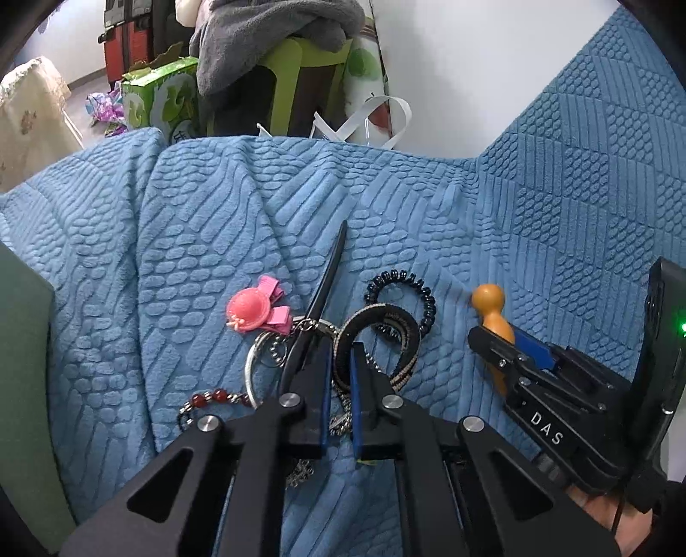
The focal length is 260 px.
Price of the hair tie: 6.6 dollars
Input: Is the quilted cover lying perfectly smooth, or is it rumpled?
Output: Rumpled, with creases
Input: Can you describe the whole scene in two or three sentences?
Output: A black gripper reaches over a small pile of hair accessories and jewelry lying on a textured blue quilted cover. At the right, a second black gripper marked "DAS" is near an orange gourd-shaped object. In the background are a green chair with a grey cloth on it, a green box and a pale wall.
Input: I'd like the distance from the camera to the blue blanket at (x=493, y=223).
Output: 25.9 centimetres
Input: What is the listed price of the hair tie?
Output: The hair tie is listed at 6.6 dollars.
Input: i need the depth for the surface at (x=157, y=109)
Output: 38.1 centimetres
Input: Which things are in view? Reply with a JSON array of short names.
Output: ["blue quilted cover", "black gripper", "second black gripper", "pink hair clip", "black coiled hair tie", "beaded bracelet", "black pointed stick", "orange gourd-shaped object", "green chair", "grey cloth", "green box", "white wall"]
